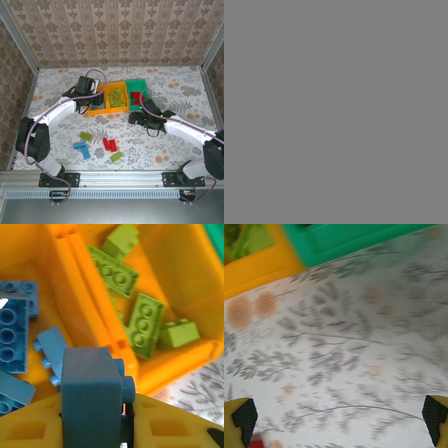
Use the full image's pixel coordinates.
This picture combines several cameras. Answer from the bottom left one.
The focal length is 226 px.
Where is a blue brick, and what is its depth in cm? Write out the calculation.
Position in the image: (88, 387)
Edges: (61, 405), (121, 403)
Size in the image = sqrt((121 - 61)^2 + (405 - 403)^2) = 60 px
Physical size: about 1.8 cm
Distance = focal length * physical size / size in the image = 226 * 1.8 / 60 = 6.8 cm
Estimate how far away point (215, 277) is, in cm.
19.3
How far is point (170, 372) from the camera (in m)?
0.199
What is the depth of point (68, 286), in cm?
16.3
